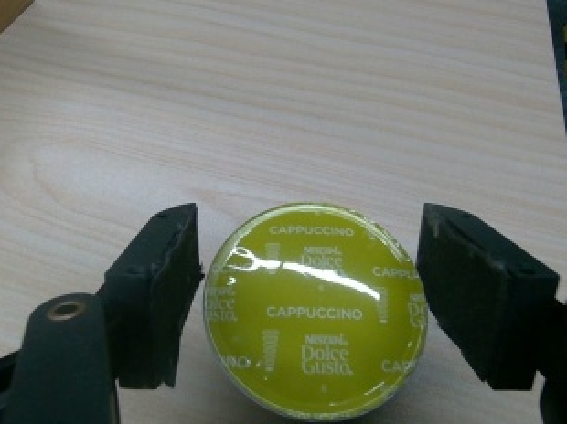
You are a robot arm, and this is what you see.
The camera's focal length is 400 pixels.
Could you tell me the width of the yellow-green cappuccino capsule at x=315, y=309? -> 4.6 cm
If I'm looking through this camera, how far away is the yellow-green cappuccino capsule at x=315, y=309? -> 8.2 cm
